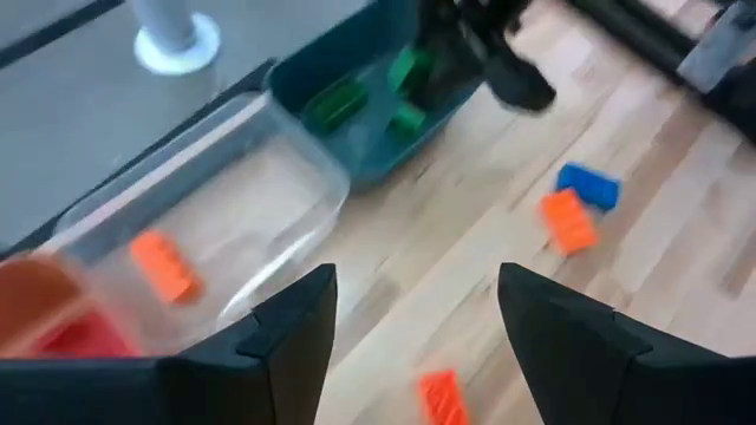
Looking through the camera, which side of the orange brick located at (x=169, y=272) does the small orange block located at (x=565, y=214) sit on, left or right?

right

If the camera rolled a half turn around its lens axis, which side of the image would the blue block located at (x=597, y=188) be on, right or left?

left

Would denying that the small orange block located at (x=565, y=214) is to the left of the orange brick located at (x=169, y=272) be a mistake?

no

In standard image coordinates, is the x value of the blue block located at (x=597, y=188) greater than half the image width?

yes

